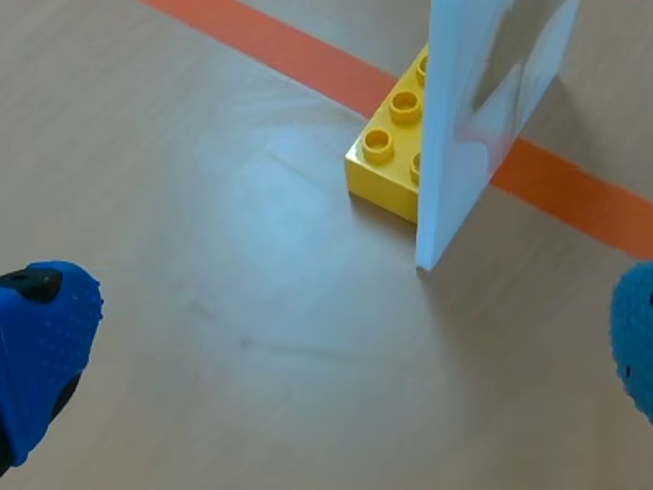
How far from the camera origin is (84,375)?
194mm

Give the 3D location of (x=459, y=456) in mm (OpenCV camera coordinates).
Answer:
(36, 57, 174)

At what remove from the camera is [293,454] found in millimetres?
178

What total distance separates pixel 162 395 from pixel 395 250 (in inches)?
3.27

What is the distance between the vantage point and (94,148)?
0.231 metres

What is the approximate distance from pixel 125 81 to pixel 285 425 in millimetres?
144

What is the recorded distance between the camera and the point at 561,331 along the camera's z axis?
186 mm

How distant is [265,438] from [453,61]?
0.113 m

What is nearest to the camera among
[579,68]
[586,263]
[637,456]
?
[637,456]

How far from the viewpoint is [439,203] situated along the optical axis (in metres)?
0.167

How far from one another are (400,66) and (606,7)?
0.077m

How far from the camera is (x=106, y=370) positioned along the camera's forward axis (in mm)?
194

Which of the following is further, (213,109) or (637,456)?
(213,109)

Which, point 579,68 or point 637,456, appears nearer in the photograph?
point 637,456

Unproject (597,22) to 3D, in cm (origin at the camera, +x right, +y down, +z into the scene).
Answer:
(9.6, -7.9, 23.2)

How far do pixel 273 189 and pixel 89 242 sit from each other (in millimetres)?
64

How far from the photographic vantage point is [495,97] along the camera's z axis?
0.166 m

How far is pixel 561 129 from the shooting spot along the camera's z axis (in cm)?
21.5

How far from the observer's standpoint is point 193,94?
23.7 centimetres

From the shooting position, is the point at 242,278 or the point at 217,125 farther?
the point at 217,125

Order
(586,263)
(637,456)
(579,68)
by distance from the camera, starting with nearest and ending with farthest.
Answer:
(637,456), (586,263), (579,68)

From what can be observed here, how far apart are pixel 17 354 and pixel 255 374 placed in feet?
0.344

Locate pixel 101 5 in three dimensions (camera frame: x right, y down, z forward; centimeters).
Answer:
(-9.2, -9.8, 26.2)
